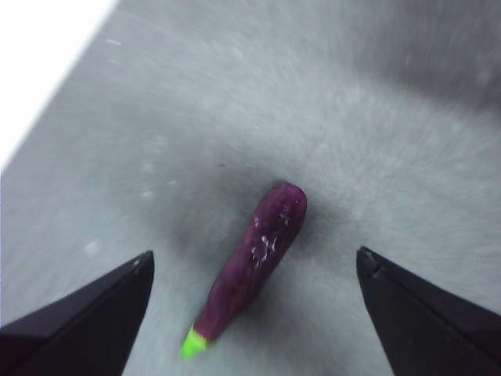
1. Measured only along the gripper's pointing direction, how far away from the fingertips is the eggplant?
138mm
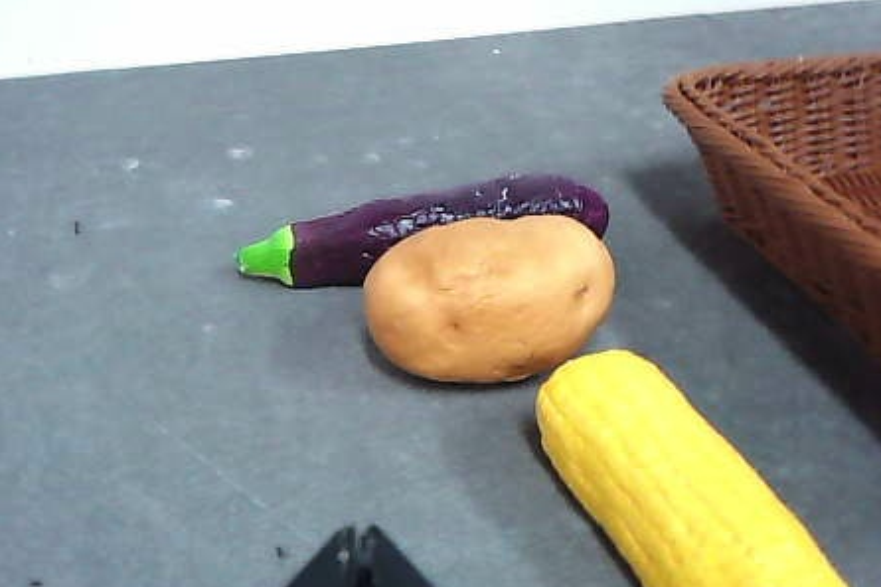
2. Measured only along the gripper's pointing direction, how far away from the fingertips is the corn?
88mm
